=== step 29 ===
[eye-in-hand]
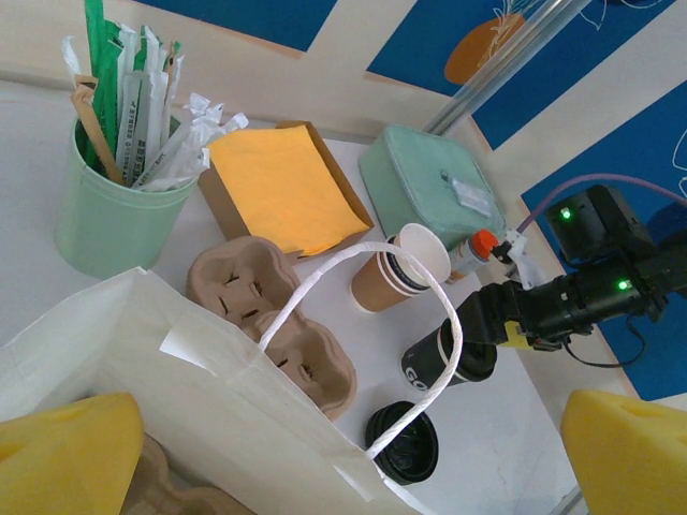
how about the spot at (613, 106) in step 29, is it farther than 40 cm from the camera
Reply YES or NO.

YES

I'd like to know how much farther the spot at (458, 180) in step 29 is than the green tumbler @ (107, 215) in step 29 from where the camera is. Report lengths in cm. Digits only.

42.6

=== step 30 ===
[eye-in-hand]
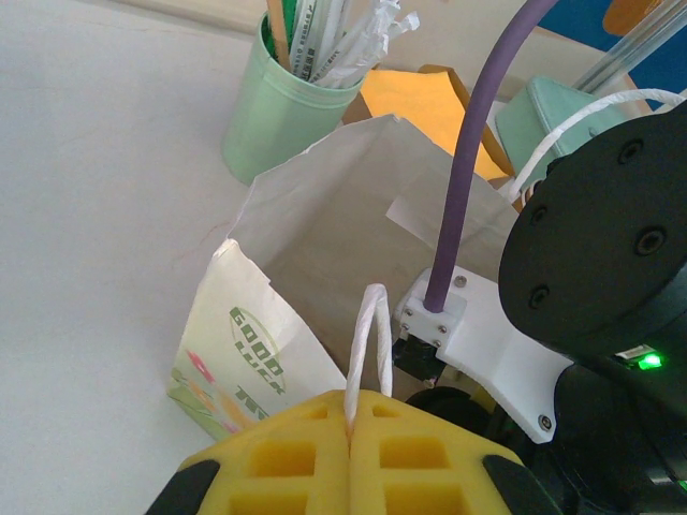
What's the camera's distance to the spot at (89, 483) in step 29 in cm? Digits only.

7.7

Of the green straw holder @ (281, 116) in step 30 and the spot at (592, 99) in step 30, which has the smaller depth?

green straw holder @ (281, 116) in step 30

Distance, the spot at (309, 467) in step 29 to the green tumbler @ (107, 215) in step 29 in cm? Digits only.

26.0

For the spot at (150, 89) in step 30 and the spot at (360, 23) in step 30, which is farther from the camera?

spot at (150, 89) in step 30

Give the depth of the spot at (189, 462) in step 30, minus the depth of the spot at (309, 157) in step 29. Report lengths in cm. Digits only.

-59.6

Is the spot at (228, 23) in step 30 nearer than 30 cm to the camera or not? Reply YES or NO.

NO

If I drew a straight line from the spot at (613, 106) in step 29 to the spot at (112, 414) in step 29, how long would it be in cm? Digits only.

84.9

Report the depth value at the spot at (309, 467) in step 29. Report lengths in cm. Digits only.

26.4

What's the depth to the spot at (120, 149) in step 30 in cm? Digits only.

41.9

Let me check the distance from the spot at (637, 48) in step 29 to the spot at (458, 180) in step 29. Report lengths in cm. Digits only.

34.4

